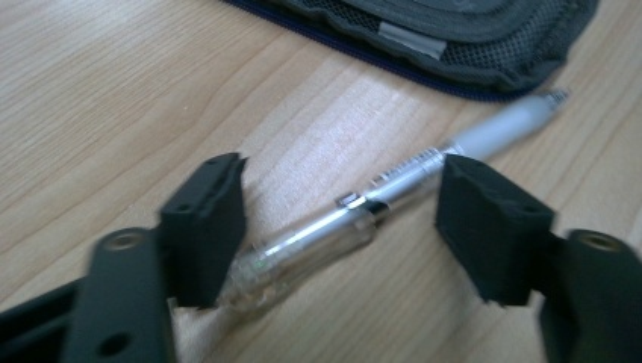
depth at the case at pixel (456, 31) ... 4.7 in
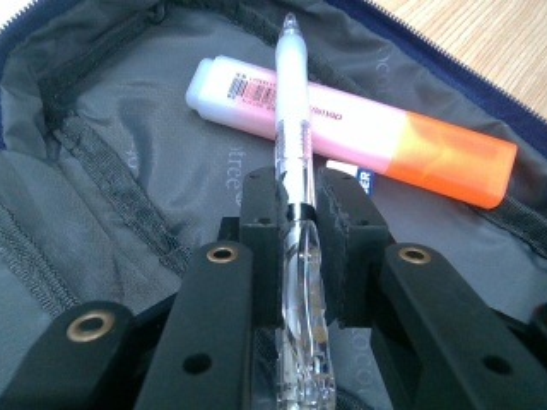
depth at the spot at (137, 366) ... 2.5 in
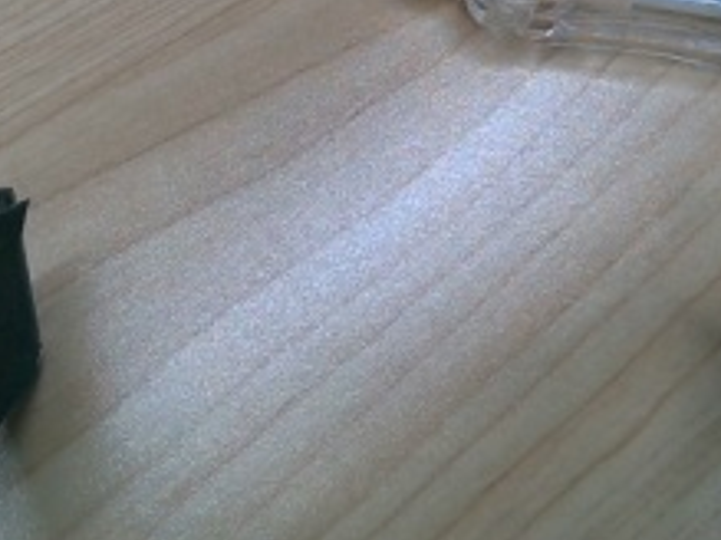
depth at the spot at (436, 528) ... 3.6 in
